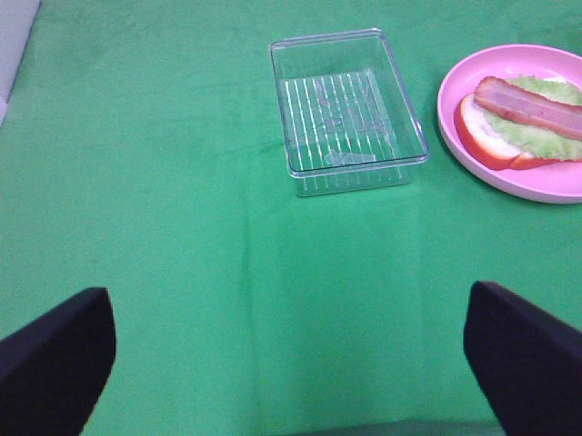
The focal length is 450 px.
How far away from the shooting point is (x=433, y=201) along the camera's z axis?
0.451m

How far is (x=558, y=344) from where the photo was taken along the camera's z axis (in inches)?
3.38

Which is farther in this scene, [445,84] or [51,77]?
[51,77]

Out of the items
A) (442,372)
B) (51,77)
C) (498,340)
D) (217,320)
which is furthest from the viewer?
(51,77)

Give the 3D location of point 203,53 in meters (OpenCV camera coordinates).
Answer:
(-0.110, -0.187, 0.580)

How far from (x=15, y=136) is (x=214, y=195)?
0.247 meters

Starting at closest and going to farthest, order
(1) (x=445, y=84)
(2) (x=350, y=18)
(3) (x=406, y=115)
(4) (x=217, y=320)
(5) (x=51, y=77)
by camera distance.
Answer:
(4) (x=217, y=320) < (3) (x=406, y=115) < (1) (x=445, y=84) < (5) (x=51, y=77) < (2) (x=350, y=18)

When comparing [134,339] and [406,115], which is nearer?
[134,339]

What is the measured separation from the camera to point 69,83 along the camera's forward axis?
21.94 inches

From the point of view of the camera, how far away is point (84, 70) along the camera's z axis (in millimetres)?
569

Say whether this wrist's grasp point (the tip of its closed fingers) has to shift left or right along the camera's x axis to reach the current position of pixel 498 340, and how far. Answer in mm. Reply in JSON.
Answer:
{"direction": "right", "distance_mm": 49}

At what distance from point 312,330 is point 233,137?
0.232 metres

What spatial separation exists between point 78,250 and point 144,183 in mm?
91

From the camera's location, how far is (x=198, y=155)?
0.491 meters

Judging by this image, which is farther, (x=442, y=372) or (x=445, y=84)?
(x=445, y=84)

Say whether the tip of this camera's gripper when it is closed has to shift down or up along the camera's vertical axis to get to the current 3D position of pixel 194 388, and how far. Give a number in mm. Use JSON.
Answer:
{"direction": "down", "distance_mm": 121}

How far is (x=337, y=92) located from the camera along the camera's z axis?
0.535 metres

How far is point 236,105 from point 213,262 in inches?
7.89

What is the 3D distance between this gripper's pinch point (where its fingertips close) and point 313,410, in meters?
0.266

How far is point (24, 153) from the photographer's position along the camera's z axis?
49.9cm

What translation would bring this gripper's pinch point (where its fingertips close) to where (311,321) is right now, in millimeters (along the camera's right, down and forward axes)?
(19, 75, 268)

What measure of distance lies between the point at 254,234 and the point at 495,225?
23.2 centimetres

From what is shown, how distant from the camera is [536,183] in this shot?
17.82 inches

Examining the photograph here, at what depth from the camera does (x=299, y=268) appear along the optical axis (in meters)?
0.415

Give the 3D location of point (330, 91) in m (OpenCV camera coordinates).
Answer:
(0.049, -0.128, 0.536)

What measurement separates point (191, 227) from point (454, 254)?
252 millimetres

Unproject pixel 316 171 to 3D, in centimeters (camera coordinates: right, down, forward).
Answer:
(2.6, -2.5, 41.5)
